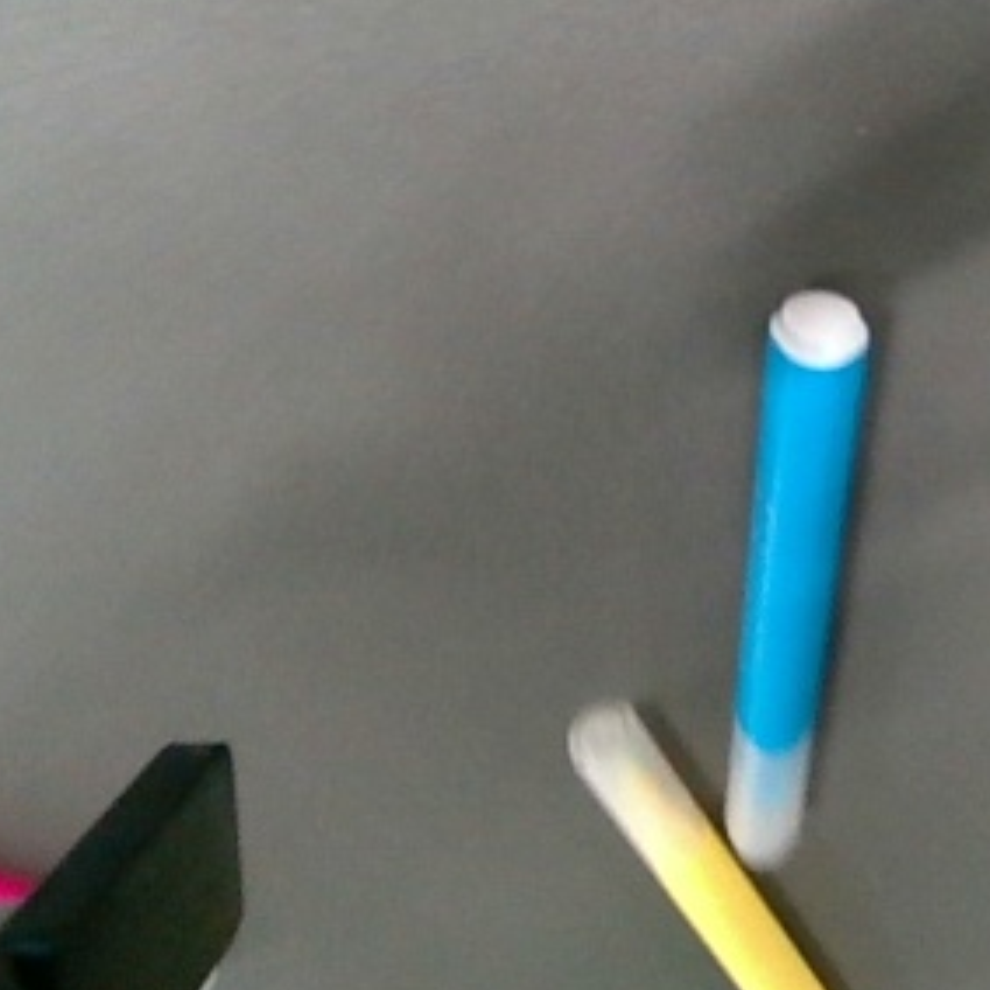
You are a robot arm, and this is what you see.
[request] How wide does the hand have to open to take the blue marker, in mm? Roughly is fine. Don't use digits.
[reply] Sixteen millimetres.
